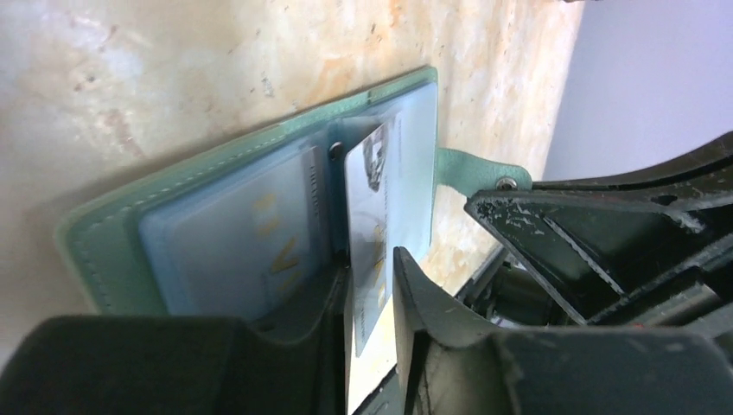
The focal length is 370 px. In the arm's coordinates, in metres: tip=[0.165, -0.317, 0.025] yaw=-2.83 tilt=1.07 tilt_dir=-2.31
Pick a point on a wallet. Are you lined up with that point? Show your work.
Wallet: pixel (91, 259)
Going straight down, the gripper lands at: (372, 256)
Error right in the picture ≈ -0.086 m
Error up in the picture ≈ 0.039 m
Picture right, in the arm's axes = (cos(yaw), sin(yaw)) = (cos(-2.83), sin(-2.83)) = (-0.952, -0.307)
Picture up, in the arm's axes = (-sin(yaw), cos(yaw)) = (0.307, -0.952)
Move = error right × picture right + error up × picture up = -0.086 × (-0.952, -0.307) + 0.039 × (0.307, -0.952) = (0.094, -0.011) m
New position = tip + move = (0.165, -0.317) + (0.094, -0.011) = (0.259, -0.328) m
Length of the move = √(0.094² + (-0.011)²) = 0.095 m
Lined up (within 0.02 m)? 0.095 ≥ 0.02, so no
